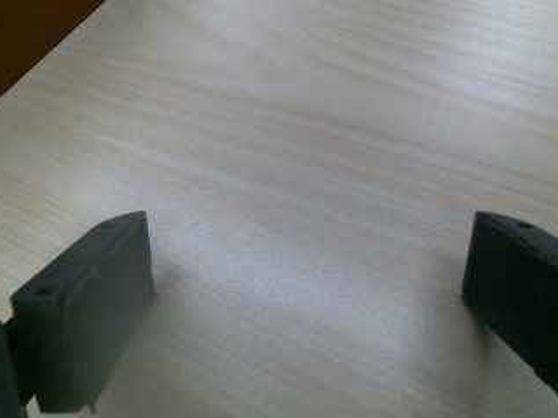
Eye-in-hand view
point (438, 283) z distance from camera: 0.104 m
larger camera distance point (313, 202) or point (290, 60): Point (290, 60)
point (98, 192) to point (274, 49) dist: 0.087 m
